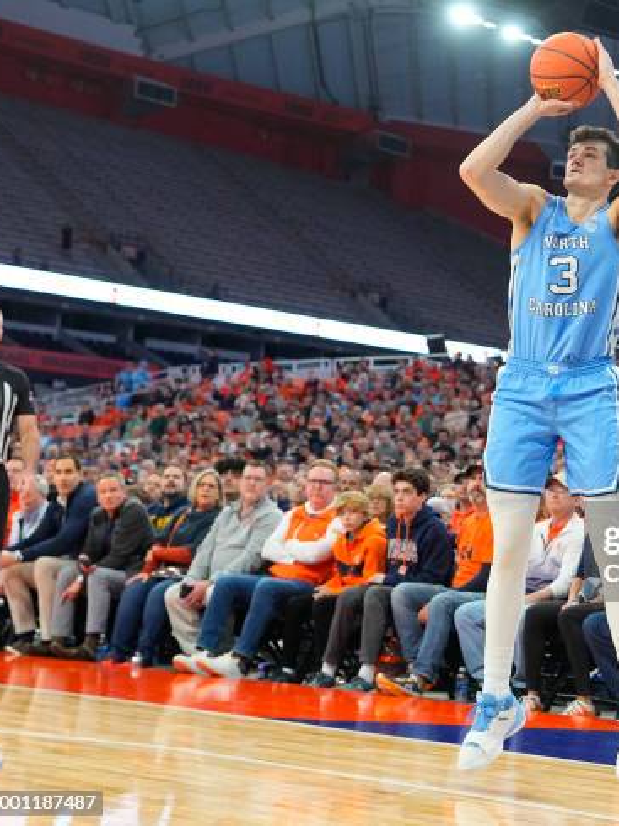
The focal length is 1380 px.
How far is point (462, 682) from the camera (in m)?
8.02
